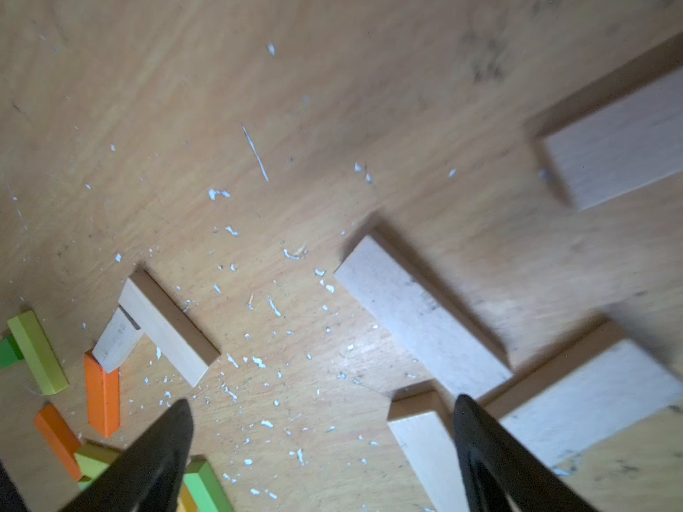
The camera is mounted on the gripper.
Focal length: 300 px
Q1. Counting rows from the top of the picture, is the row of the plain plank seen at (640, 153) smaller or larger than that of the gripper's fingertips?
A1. Smaller

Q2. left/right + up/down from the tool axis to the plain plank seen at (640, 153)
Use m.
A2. Right 0.106 m, up 0.069 m

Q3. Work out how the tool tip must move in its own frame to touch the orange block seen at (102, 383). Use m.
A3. Left 0.199 m, down 0.145 m, forward 0.130 m

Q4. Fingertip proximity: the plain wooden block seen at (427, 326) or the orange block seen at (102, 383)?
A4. The plain wooden block

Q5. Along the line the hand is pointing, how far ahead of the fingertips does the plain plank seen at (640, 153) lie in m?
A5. 0.038 m

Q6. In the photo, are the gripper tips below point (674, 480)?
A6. No

